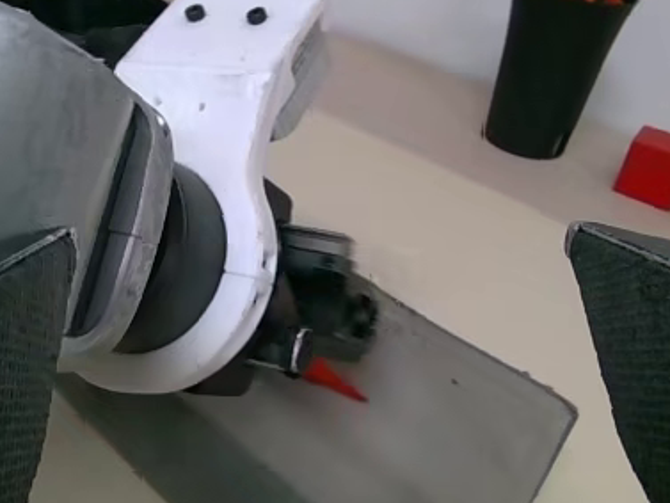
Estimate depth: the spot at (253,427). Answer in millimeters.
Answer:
Approximately 258 millimeters.
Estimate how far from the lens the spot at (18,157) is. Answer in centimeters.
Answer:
Approximately 10.1 centimeters.
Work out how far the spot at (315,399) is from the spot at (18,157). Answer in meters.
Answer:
Approximately 0.192 meters.
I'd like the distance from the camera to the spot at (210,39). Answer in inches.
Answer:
Approximately 7.3 inches.
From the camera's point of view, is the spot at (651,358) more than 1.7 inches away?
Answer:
Yes.
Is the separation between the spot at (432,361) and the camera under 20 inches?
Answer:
Yes.
